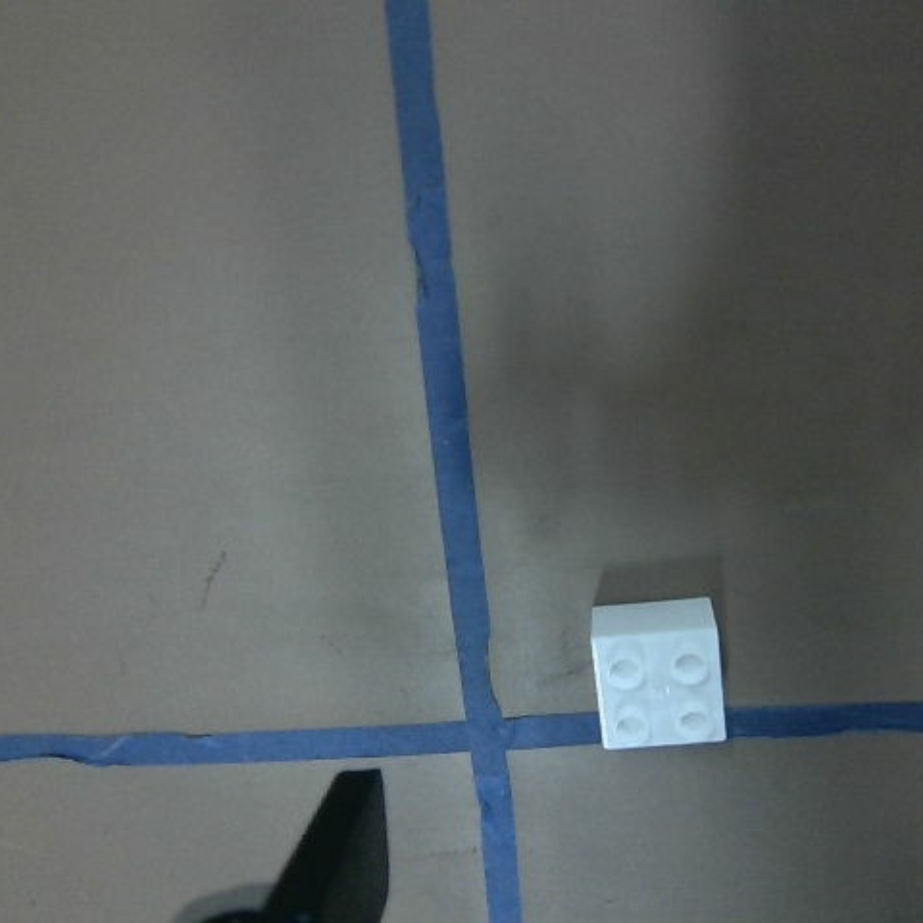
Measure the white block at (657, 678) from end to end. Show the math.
True size: about 3.6 cm
Endpoints: (651, 602), (663, 746)
Apparent size = sqrt((663 - 651)^2 + (746 - 602)^2) = 144 px
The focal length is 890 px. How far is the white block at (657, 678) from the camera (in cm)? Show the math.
Depth = focal length * true size / apparent size = 890 * 3.6 / 144 = 22.2 cm
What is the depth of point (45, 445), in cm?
23.5
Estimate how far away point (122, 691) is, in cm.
25.5
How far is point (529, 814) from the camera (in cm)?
26.0
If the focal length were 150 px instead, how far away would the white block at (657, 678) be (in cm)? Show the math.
Depth = focal length * true size / apparent size = 150 * 3.6 / 144 = 3.8 cm
